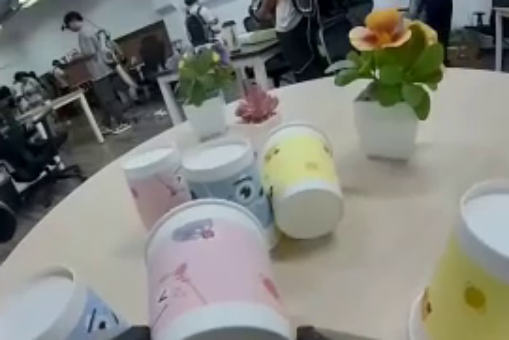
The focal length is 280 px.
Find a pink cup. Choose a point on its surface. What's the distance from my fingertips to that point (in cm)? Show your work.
Where the fingertips would meet: at (204, 325), depth ~ 10.7 cm
Pink cup: at (215, 301), depth ~ 9.1 cm
Ahead = object depth - fingertip depth = 9.1 - 10.7 = -1.6 cm
Right of the fingertips ~ 0.4 cm
Down from the fingertips ~ -1.7 cm
Distance = sqrt(ahead**2 + right**2 + down**2) = sqrt((-1.6)**2 + 0.4**2 + (-1.7)**2) = 2.4 cm
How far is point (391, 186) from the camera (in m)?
0.248
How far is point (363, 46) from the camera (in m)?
0.223
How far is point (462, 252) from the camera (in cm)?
9.3
